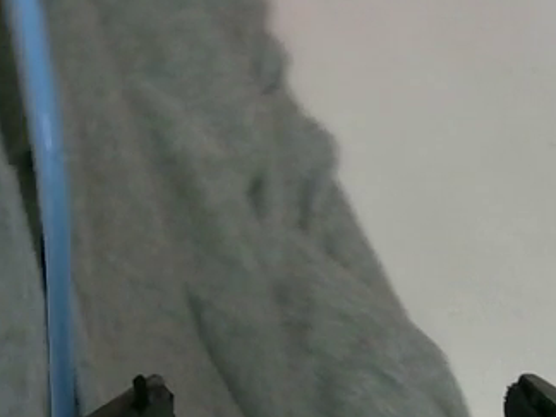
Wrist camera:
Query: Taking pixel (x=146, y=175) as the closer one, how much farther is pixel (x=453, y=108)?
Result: 2.3 inches
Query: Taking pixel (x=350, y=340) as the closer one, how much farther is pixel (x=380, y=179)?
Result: 2.5 inches
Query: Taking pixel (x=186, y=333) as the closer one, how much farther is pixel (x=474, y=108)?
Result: 3.0 inches
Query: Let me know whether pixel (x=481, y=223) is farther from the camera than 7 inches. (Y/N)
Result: Y
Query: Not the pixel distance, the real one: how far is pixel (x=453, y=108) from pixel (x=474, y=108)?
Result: 0.5 inches
